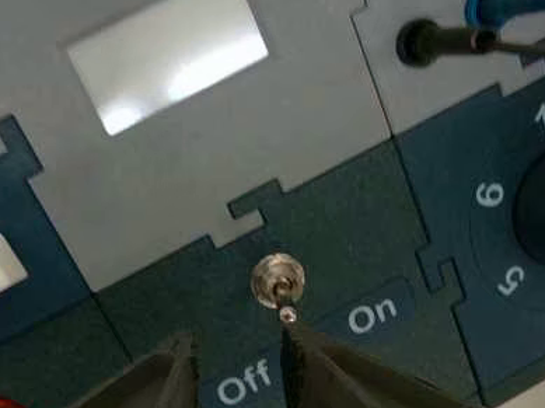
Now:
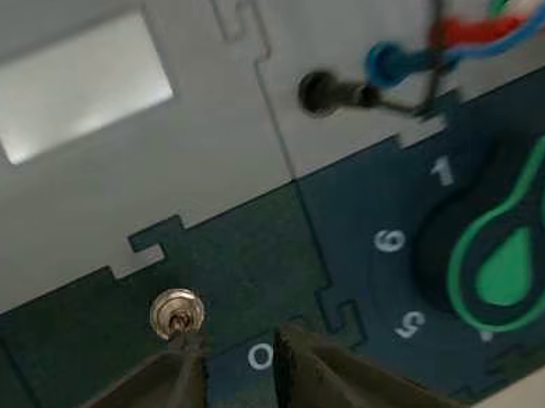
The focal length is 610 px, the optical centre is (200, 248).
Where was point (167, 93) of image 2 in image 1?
[262, 52]
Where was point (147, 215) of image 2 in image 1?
[245, 180]
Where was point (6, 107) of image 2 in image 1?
[101, 76]
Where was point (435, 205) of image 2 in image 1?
[537, 154]
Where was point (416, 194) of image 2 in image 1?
[518, 144]
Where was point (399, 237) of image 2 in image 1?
[499, 191]
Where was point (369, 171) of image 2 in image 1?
[469, 123]
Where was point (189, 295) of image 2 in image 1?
[290, 260]
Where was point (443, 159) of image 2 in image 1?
[544, 106]
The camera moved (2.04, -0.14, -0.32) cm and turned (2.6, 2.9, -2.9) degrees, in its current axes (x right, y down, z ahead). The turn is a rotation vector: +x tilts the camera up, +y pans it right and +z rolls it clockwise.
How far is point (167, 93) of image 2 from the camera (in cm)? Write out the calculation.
Match in image 1: (262, 52)
Lens distortion: small
Without the rotation = (262, 52) rotated by (-2.6, -2.9, 2.9) degrees = (239, 85)
Disparity in x = 239 - 167 = 72 px
Pixels from centre = 239 - 200 = 39 px
Depth = (focal length · move right - pixels from centre · move ahead) / disparity = (610 · 2.04 - 39 · (-0.32)) / 72 = (1244.4 - (-12.48)) / 72 = 1256.88 / 72 = 17.5 cm
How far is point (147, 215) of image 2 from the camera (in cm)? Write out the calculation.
Match in image 1: (245, 180)
Lens distortion: small
Without the rotation = (245, 180) rotated by (-2.6, -2.9, 2.9) degrees = (217, 210)
Disparity in x = 217 - 147 = 70 px
Pixels from centre = 217 - 200 = 17 px
Depth = (focal length · move right - pixels from centre · move ahead) / disparity = (610 · 2.04 - 17 · (-0.32)) / 70 = (1244.4 - (-5.44)) / 70 = 1249.84 / 70 = 17.9 cm
